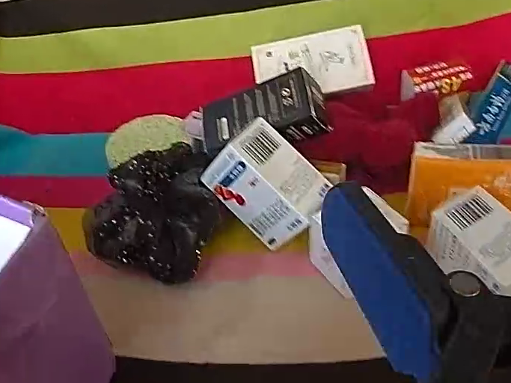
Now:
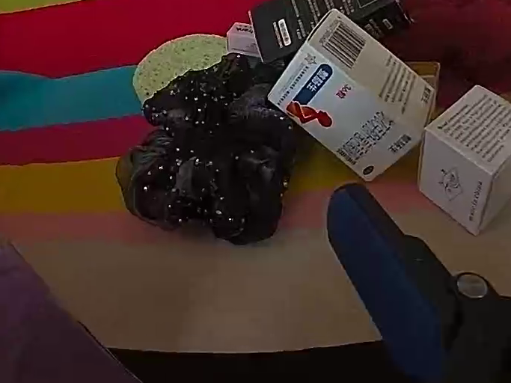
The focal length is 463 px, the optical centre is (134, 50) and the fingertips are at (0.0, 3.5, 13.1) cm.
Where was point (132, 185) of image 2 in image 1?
[92, 231]
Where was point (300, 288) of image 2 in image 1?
[215, 320]
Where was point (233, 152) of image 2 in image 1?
[167, 216]
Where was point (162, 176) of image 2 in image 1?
[114, 227]
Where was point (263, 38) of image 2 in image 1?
[208, 130]
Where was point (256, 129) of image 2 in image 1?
[188, 201]
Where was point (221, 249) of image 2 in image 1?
[153, 285]
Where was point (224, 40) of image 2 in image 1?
[182, 123]
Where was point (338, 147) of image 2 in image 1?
[249, 221]
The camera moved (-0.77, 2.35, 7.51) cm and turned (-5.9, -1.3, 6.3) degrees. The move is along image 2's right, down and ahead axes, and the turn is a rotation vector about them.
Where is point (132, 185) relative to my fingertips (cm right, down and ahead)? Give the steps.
Same point in image 1: (92, 231)
Lens distortion: too large to triangulate
Depth ≈ 20.8 cm
Right of the camera ≈ -0.1 cm
Down from the camera ≈ 6.3 cm
Offset = (right, down, depth) - fingertips = (-0.1, 6.3, 20.8) - (0.0, 3.5, 13.1) = (-0.1, 2.8, 7.7) cm
Between the fingers? no
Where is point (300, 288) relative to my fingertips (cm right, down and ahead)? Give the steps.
Same point in image 1: (215, 320)
Lens distortion: too large to triangulate
Depth ≈ 16.1 cm
Right of the camera ≈ 6.7 cm
Down from the camera ≈ 9.7 cm
Offset = (right, down, depth) - fingertips = (6.7, 9.7, 16.1) - (0.0, 3.5, 13.1) = (6.7, 6.2, 3.0) cm
Between the fingers? no
